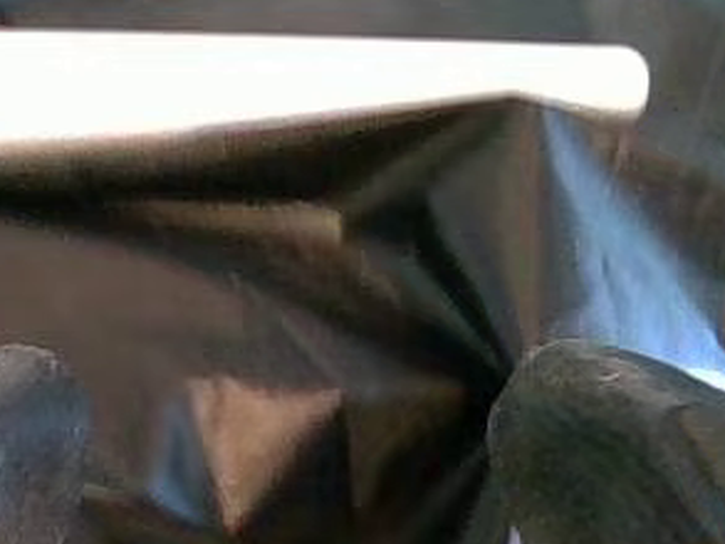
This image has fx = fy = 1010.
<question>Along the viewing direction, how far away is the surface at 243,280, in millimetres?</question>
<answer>241 millimetres</answer>
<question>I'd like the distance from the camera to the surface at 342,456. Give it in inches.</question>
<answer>8.7 inches</answer>
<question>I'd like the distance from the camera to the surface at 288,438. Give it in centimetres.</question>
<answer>21.4 centimetres</answer>
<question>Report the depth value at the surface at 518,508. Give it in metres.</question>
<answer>0.100 metres</answer>
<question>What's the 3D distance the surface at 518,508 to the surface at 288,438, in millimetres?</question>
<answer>119 millimetres</answer>
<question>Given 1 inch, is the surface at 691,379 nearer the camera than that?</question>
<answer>nope</answer>
